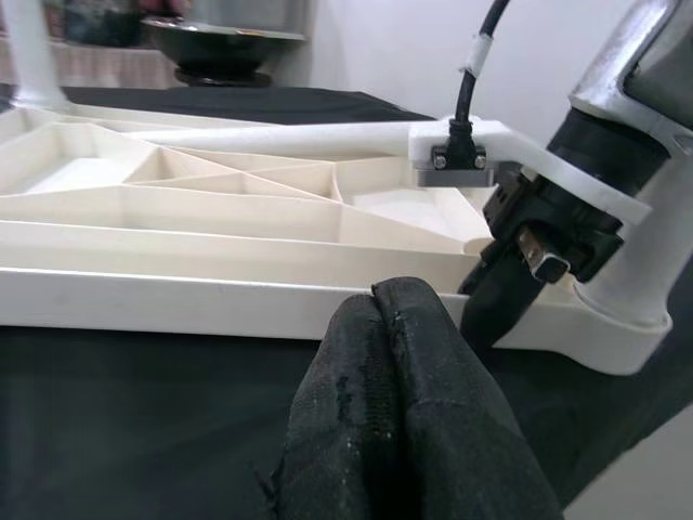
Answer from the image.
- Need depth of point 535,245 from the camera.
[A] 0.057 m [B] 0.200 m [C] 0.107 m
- B
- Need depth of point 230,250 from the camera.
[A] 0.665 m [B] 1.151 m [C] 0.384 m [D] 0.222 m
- D
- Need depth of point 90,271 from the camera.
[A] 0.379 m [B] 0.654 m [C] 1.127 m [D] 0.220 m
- D
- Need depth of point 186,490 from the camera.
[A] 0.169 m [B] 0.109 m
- A
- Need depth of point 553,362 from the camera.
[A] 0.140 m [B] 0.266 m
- B
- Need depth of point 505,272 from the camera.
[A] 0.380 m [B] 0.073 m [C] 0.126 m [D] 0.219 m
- D
